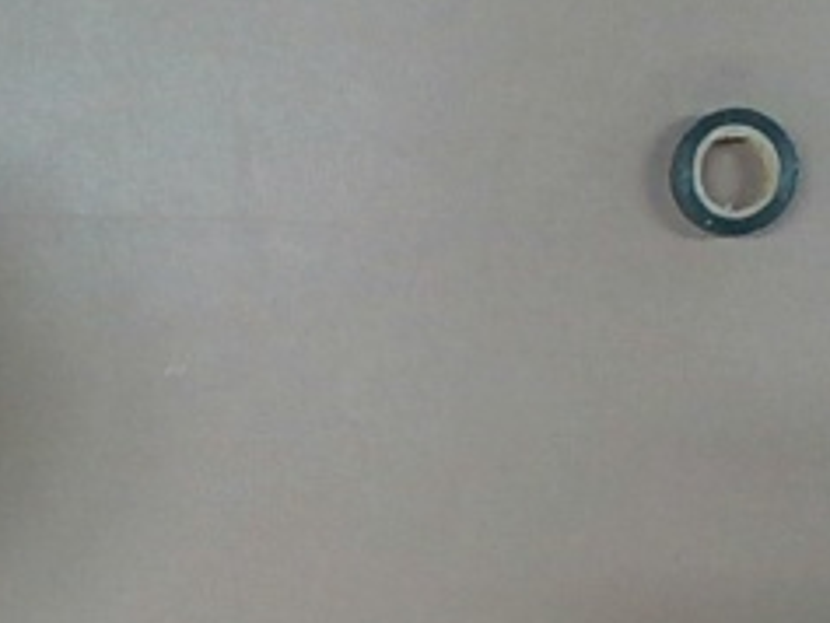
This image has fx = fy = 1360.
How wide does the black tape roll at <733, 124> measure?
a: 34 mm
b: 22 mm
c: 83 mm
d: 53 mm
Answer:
d
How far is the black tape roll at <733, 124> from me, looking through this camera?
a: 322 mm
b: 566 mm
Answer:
b
